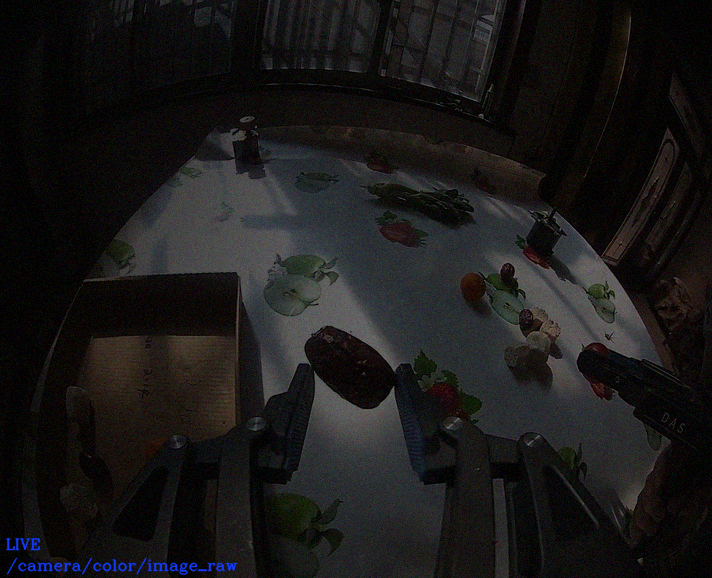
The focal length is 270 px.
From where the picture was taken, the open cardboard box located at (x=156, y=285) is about 21.9 cm away.
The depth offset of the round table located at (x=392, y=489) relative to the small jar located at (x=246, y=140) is -30.0 cm.
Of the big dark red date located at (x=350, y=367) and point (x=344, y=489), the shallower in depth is the big dark red date located at (x=350, y=367).
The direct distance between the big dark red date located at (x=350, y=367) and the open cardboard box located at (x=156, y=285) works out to 22.5 cm.
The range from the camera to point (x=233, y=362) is 21.6 cm.
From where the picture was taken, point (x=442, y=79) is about 97.0 cm away.
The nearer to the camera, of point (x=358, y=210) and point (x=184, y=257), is point (x=184, y=257).
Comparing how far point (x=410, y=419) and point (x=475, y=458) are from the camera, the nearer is point (x=475, y=458).
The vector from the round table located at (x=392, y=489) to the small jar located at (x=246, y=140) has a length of 61.7 cm.
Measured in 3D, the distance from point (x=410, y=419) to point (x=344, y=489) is 12.7 cm.
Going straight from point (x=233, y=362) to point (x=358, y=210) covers 29.3 cm.
